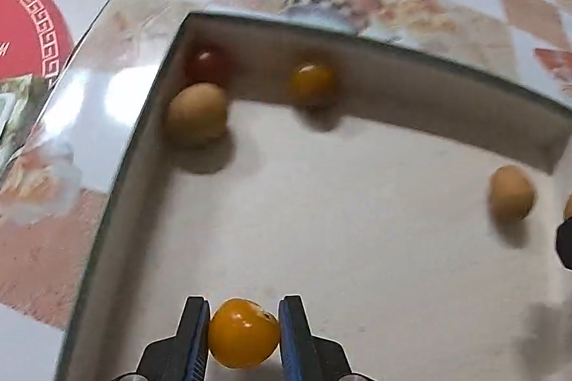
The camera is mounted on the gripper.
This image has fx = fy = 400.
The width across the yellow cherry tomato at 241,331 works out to 2.0 cm.
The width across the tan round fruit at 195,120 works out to 2.6 cm.
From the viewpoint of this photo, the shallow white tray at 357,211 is 16.4 cm away.
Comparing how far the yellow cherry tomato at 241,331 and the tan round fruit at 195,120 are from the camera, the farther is the tan round fruit.
